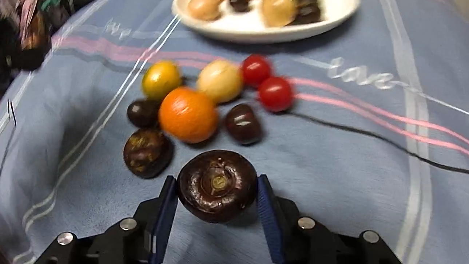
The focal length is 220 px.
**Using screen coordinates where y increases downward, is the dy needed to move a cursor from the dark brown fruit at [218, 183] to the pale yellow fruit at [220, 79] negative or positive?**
negative

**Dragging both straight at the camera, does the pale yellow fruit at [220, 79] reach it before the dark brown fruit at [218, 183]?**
no

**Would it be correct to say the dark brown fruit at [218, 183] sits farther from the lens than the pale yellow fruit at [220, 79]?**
no

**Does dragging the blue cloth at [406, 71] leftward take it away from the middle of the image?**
no

